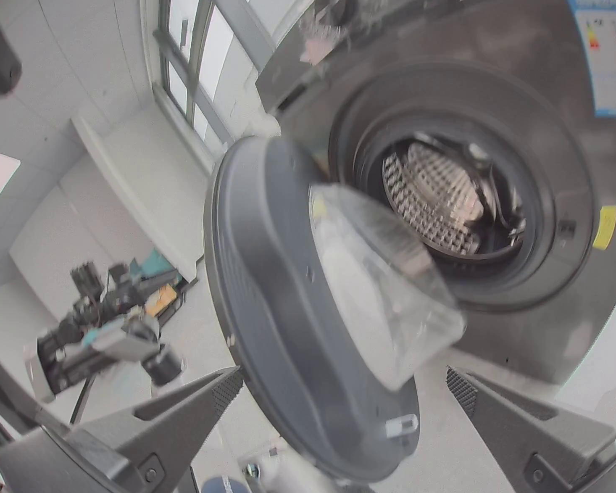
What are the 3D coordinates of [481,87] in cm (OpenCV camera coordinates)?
(16.3, -16.2, 14.6)

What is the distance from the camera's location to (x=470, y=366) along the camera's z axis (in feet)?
1.47

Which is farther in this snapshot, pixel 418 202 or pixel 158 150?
pixel 158 150

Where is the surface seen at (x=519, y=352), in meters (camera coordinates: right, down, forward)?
(0.452, 0.229, 0.305)

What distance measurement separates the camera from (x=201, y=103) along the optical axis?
219.7 cm

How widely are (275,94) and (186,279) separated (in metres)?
3.03

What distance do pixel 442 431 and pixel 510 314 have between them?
0.35 meters

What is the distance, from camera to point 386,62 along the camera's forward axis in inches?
7.86

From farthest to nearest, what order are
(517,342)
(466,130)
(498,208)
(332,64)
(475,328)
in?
(498,208) → (475,328) → (517,342) → (332,64) → (466,130)

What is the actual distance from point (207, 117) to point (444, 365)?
3.00 meters

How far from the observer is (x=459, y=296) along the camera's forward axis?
0.37 m

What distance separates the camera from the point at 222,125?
231.1 cm

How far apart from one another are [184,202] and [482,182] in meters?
3.80

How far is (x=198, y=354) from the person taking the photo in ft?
4.44

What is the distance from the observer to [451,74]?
0.522 feet

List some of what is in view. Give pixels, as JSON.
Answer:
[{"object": "door", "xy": [289, 315]}]

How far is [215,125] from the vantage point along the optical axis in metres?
2.31

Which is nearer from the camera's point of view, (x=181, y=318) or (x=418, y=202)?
(x=418, y=202)
